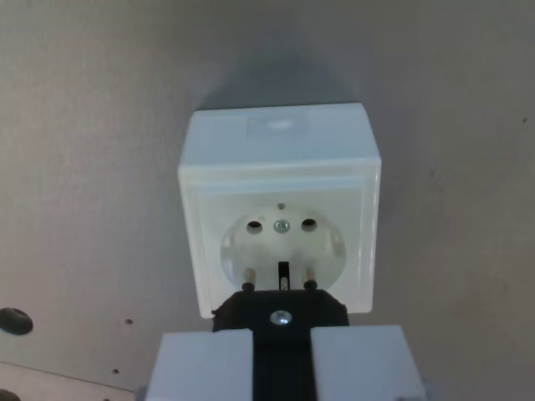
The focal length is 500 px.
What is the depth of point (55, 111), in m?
0.188
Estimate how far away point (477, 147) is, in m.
0.195
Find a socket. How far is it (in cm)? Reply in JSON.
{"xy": [279, 181], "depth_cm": 14.8}
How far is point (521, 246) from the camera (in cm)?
21.9
